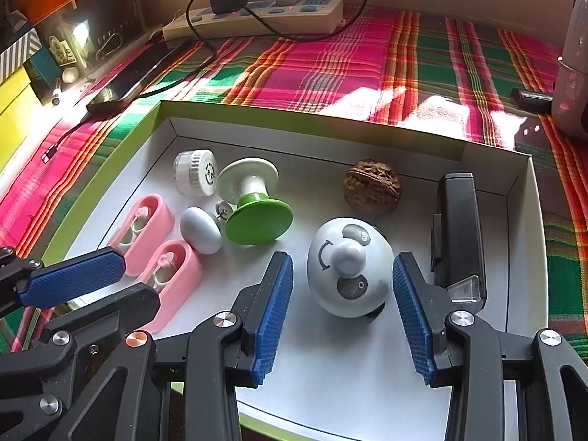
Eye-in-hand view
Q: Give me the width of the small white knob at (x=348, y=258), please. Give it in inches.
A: 0.6
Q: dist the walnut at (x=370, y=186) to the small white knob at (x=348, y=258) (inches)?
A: 1.6
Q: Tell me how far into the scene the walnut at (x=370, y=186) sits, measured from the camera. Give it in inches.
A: 5.8
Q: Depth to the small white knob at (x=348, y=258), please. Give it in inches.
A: 4.7
